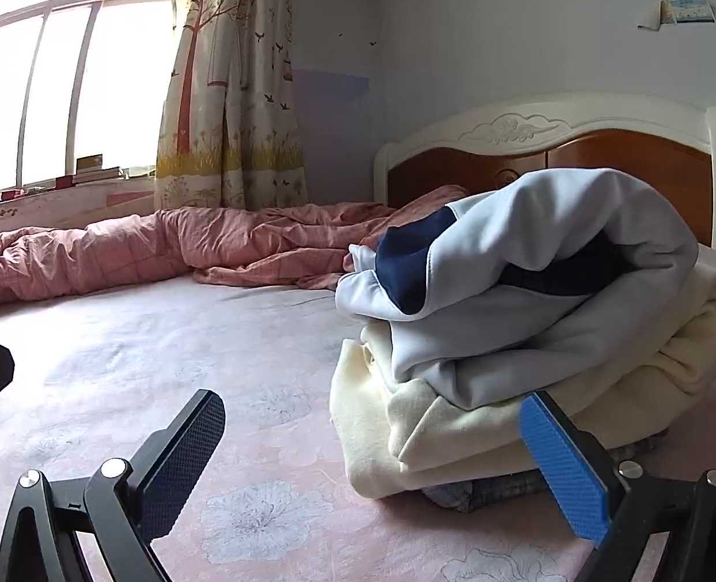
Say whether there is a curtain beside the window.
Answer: Yes, there is.
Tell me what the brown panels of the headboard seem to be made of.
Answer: They seem to be made of polished wood.
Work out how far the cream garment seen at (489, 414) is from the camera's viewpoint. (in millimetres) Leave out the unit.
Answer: 159
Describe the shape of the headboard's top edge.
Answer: A gentle arch
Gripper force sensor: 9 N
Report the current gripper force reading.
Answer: The gripper force sensor reads 9 N.
